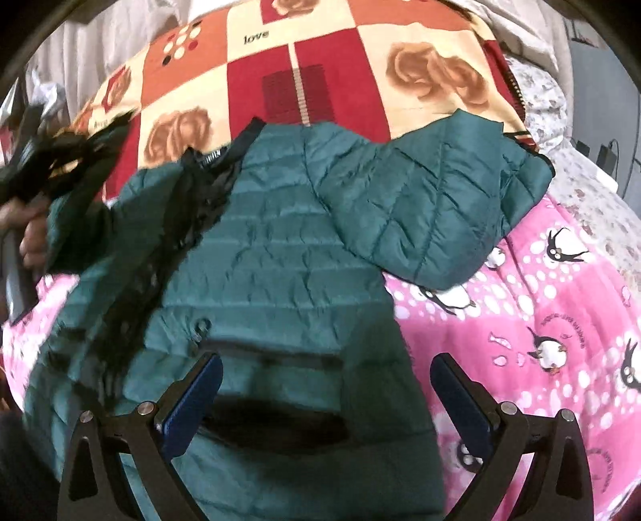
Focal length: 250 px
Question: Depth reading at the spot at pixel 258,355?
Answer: 6.0 inches

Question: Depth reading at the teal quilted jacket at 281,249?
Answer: 9.7 inches

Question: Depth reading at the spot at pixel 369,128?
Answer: 13.6 inches

